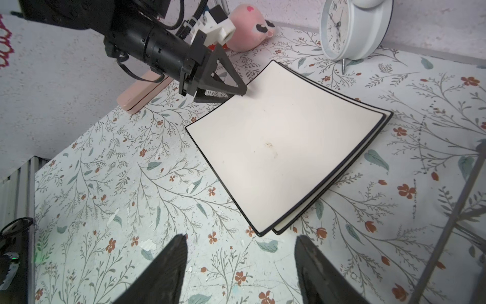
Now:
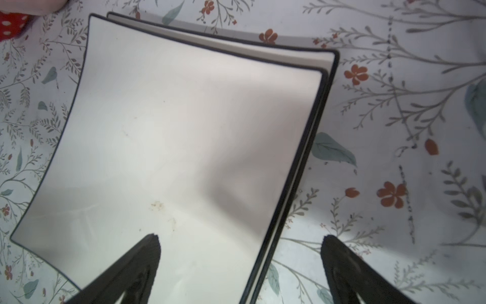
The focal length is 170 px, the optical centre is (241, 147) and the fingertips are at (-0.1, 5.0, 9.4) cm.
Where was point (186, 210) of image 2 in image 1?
[285, 153]
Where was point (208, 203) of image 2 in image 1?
[300, 152]
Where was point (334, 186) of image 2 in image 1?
[372, 176]
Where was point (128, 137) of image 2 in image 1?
[264, 112]
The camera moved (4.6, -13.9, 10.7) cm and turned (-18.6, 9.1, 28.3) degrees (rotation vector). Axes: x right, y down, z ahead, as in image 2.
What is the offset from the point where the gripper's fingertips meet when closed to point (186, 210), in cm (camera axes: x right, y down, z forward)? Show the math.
In image 1: (285, 153)
Lens distortion: small
Corrected for the turn = (285, 153) rotated by (18.6, -9.1, -28.3) degrees = (243, 83)
Parallax in y = 83 - 210 = -127 px
Pixels from centre = 83 - 147 = -64 px
Depth = (focal length · move down - pixels from centre · move ahead) / parallax = (170 · (-13.9) - (-64) · 10.7) / (-127) = (-2363 - (-684.8)) / (-127) = -1678.2 / (-127) = 13.2 cm
Right of the camera ≈ -4.3 cm
Down from the camera ≈ 4.6 cm
From the fingertips = (right, down, depth) - fingertips = (-4.3, 4.6, 13.2) - (-0.1, 5.0, 9.4) = (-4.2, -0.4, 3.8) cm
Between the fingers? no
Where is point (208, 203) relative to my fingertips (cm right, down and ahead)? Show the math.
In image 1: (300, 152)
Lens distortion: small
Corrected for the turn = (300, 152) rotated by (18.6, -9.1, -28.3) degrees = (256, 75)
Parallax in y = 75 - 203 = -128 px
Pixels from centre = 75 - 147 = -72 px
Depth = (focal length · move down - pixels from centre · move ahead) / parallax = (170 · (-13.9) - (-72) · 10.7) / (-128) = (-2363 - (-770.4)) / (-128) = -1592.6 / (-128) = 12.4 cm
Right of the camera ≈ -2.4 cm
Down from the camera ≈ 3.8 cm
From the fingertips = (right, down, depth) - fingertips = (-2.4, 3.8, 12.4) - (-0.1, 5.0, 9.4) = (-2.3, -1.2, 3.0) cm
Between the fingers? no
